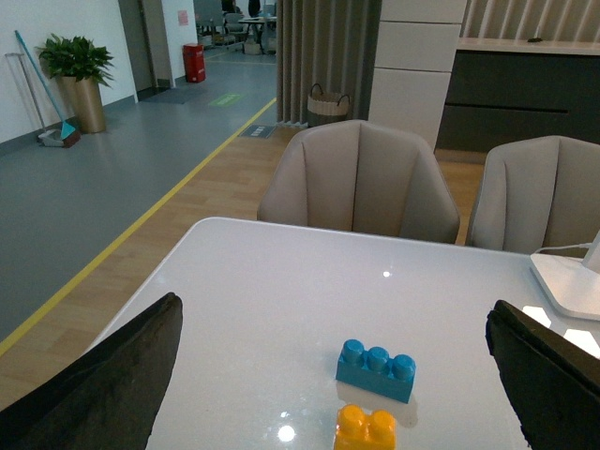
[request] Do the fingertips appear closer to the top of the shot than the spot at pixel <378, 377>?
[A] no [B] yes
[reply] [B] yes
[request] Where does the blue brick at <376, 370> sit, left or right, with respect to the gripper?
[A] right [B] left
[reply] [A] right
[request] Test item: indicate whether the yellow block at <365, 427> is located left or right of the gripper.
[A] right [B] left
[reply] [A] right
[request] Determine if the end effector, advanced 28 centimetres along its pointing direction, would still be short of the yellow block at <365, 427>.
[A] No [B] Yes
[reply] [A] No
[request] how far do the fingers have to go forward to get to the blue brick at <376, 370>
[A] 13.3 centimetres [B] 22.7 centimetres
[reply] [B] 22.7 centimetres
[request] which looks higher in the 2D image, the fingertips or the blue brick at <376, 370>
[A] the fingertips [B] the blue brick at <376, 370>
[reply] [A] the fingertips
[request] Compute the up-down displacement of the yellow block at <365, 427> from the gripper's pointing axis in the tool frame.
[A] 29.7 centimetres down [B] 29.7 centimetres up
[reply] [A] 29.7 centimetres down
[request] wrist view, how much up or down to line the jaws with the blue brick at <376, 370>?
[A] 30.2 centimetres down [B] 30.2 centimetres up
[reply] [A] 30.2 centimetres down
